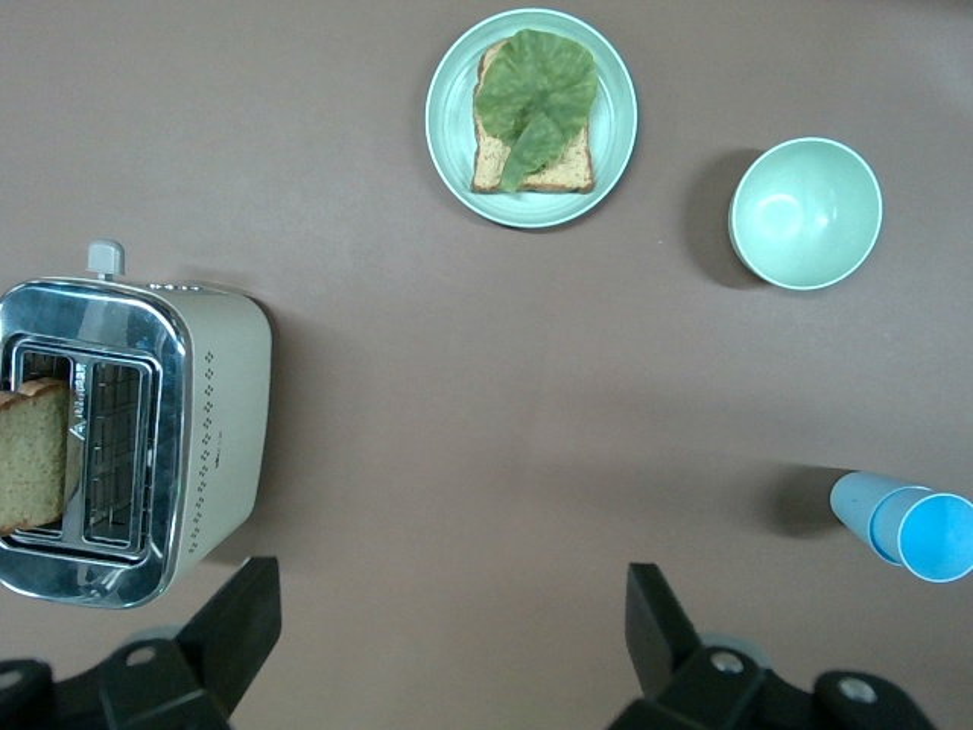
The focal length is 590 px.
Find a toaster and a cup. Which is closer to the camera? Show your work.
Toaster: at (163, 364), depth ≈ 43.2 cm
Cup: at (917, 528), depth ≈ 50.7 cm
Comparison: 43.2 < 50.7
Closer to the camera: toaster
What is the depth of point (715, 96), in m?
0.568
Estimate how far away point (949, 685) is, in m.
0.636
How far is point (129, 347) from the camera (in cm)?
43.0
